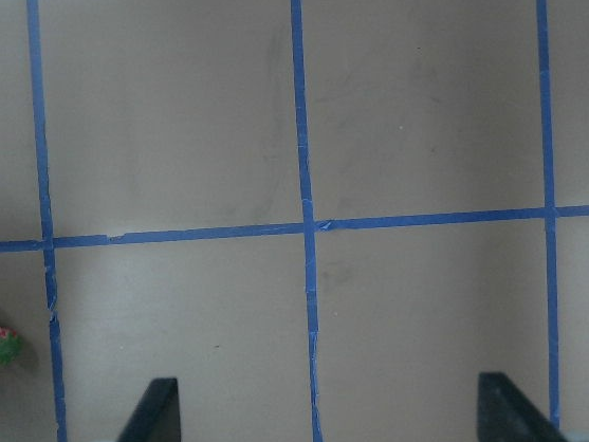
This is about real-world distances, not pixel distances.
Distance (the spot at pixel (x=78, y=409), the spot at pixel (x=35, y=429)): 4 cm
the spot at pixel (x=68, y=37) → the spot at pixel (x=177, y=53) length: 10 cm
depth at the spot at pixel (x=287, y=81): 45 cm
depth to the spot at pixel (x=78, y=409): 46 cm
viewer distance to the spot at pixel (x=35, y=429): 46 cm
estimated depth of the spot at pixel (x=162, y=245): 46 cm
